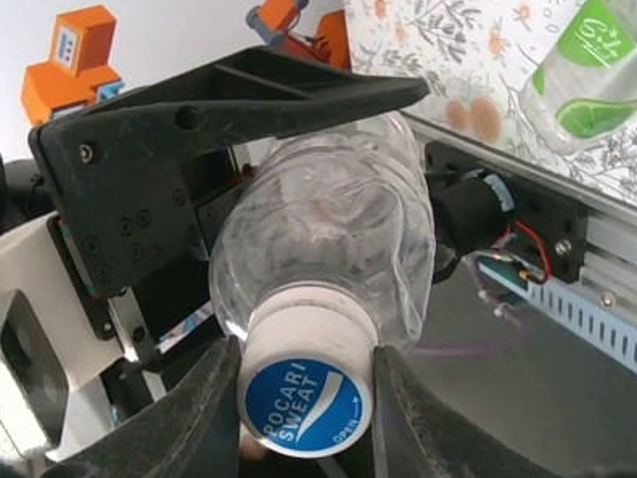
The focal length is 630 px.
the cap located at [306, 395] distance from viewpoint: 12.2 centimeters
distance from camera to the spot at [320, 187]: 17.5 centimeters
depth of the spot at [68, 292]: 21.9 centimeters
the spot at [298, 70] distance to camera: 23.7 centimeters
